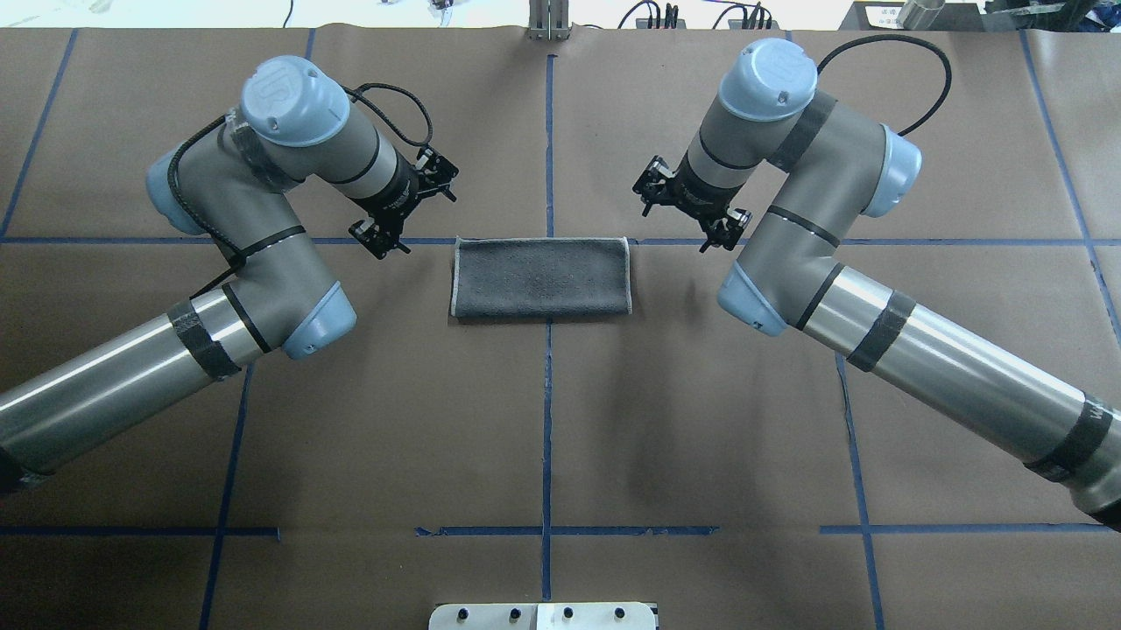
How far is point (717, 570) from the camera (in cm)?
74.1
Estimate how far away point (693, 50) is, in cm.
102.8
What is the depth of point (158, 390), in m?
0.52
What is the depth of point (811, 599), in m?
0.73
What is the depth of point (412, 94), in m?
0.98
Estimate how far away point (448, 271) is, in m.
0.88
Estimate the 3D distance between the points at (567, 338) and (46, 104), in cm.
91.9
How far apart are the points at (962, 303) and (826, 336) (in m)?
0.44
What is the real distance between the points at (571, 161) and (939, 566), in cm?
73.0
